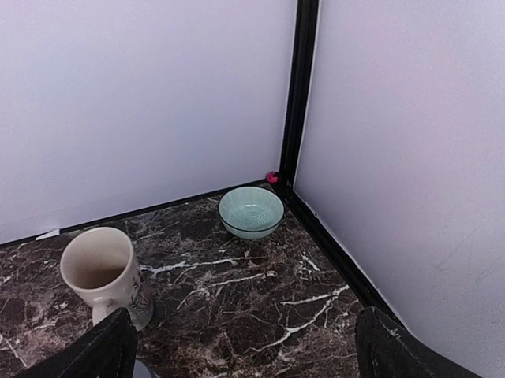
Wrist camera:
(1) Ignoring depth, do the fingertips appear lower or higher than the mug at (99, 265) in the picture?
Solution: Lower.
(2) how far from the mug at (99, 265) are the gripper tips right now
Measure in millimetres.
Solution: roughly 286 millimetres
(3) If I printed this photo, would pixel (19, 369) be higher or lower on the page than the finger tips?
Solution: Lower.
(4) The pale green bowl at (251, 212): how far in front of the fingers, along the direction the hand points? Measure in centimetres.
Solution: 35.8 centimetres forward.
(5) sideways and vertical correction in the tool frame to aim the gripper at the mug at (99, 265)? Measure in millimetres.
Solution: 189 millimetres left, then 132 millimetres down.
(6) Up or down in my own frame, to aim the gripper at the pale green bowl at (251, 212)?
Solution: Down.
